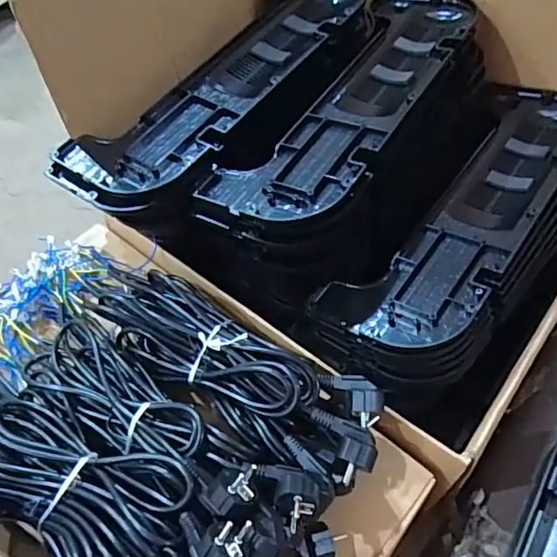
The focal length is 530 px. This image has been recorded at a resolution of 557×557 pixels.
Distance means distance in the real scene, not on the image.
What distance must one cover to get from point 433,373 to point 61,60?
53.5cm

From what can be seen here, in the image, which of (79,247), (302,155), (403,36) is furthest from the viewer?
(403,36)

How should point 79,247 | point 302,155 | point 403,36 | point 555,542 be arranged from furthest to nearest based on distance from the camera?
point 403,36 > point 79,247 > point 302,155 > point 555,542

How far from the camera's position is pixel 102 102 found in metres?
0.665

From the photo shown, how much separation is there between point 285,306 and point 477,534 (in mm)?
336

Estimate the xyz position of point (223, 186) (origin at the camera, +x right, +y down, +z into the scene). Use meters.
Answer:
(-0.061, -0.103, 0.600)

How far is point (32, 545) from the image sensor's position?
517mm

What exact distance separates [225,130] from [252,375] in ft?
0.951

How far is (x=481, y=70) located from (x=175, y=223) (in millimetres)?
487

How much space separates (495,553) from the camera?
53.0 centimetres

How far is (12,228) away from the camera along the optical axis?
2036 millimetres

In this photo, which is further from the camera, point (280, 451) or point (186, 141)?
point (186, 141)

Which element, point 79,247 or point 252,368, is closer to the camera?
point 252,368

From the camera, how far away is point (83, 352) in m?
0.581

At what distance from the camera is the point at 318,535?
1.532ft

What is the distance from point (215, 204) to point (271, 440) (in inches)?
10.21

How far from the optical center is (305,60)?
68.7cm

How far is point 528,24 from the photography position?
2.452ft

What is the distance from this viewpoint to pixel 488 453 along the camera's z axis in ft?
2.074

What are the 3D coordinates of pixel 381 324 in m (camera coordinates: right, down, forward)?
(0.111, 0.050, 0.567)

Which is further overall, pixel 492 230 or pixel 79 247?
pixel 79 247

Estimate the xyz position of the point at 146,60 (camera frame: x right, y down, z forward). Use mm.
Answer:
(-170, -279, 694)

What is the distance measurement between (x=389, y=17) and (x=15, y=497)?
2.533 feet
